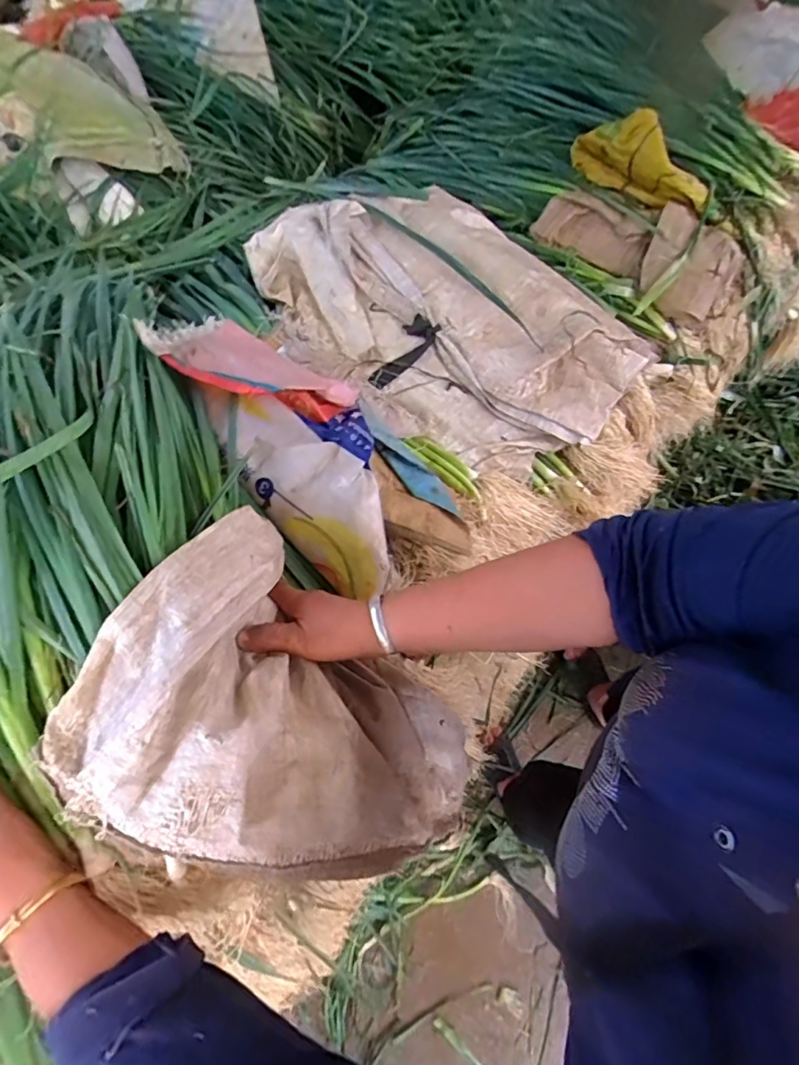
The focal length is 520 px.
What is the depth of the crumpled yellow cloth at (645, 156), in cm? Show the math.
Opposite edges: (630, 113), (698, 214)
True size ≈ 18.8 cm
Size in the image = √((698 − 630)² + (214 − 113)²) = 122 px
Depth = focal length × true size ÷ size in the image = 520 × 18.8 ÷ 122 = 80.1 cm
